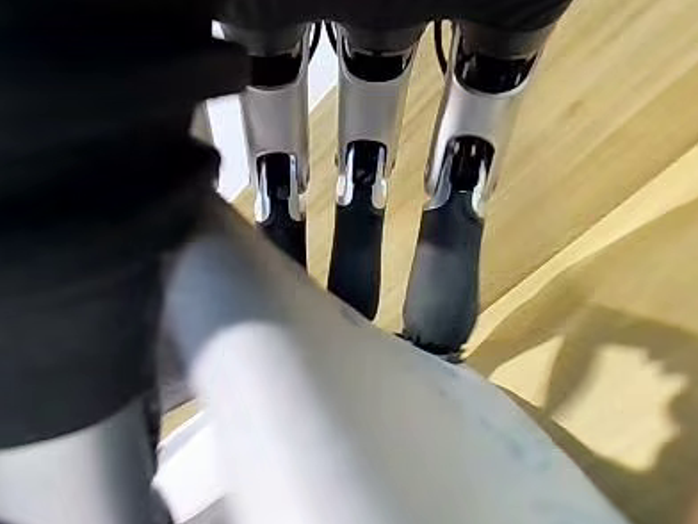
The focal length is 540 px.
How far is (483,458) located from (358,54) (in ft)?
0.285

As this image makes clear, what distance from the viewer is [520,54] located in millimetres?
101

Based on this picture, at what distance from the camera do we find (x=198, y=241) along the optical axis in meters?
0.066

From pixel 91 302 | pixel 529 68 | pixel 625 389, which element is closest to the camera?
pixel 91 302

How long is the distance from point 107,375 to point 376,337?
3.3 cm

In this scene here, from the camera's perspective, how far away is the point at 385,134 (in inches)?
5.32

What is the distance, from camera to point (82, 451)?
0.192ft

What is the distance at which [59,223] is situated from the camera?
4.7cm

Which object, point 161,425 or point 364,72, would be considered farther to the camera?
point 364,72

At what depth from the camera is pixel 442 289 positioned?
132mm

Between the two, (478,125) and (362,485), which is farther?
(478,125)

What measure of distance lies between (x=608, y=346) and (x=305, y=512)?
119 millimetres

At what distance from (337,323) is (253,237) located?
16 mm

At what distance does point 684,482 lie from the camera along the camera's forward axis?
10.4 centimetres

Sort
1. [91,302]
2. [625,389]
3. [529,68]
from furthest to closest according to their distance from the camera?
[625,389] > [529,68] > [91,302]

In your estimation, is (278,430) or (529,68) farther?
(529,68)

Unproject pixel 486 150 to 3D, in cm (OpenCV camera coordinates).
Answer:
(3.2, -2.6, 12.4)

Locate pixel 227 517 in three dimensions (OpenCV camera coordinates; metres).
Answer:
(-0.029, 0.061, 0.130)

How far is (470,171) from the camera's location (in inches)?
5.03

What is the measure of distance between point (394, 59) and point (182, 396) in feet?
0.274

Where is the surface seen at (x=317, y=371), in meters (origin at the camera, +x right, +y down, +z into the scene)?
(-0.004, 0.012, 0.061)

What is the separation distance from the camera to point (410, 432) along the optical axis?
0.061 m
